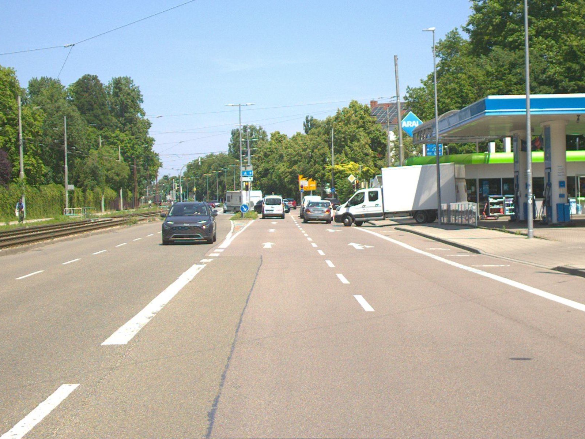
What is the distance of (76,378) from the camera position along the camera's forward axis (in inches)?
409

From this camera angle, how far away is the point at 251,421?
8402 millimetres

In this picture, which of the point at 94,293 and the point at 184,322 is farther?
the point at 94,293

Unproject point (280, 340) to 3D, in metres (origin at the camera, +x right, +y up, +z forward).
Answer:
(-0.12, -1.27, 13.25)

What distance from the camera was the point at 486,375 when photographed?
10.8 metres

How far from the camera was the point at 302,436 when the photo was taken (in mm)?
7867

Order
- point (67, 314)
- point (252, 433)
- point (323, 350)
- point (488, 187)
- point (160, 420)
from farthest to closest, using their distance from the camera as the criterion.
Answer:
point (488, 187) > point (67, 314) > point (323, 350) > point (160, 420) > point (252, 433)

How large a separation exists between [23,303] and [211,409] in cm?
1015

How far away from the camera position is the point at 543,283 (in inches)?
909

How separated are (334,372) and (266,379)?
70 centimetres

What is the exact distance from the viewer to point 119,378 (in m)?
10.4

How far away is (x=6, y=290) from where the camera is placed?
20901mm

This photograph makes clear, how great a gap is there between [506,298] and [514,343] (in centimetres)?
655

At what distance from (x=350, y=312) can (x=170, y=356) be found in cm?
495

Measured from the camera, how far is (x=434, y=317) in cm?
1611

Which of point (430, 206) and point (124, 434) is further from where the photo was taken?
point (430, 206)

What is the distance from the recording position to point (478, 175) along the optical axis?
79.0 m

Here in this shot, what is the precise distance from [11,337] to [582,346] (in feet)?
20.2

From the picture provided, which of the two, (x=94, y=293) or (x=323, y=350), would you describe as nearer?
(x=323, y=350)

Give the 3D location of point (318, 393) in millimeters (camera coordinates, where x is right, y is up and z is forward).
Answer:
(199, -1342, 9716)

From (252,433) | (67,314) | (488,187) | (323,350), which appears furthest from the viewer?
(488,187)

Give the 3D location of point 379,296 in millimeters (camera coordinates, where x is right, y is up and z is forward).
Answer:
(1371, -1203, 19759)

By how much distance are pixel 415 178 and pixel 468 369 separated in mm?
61739
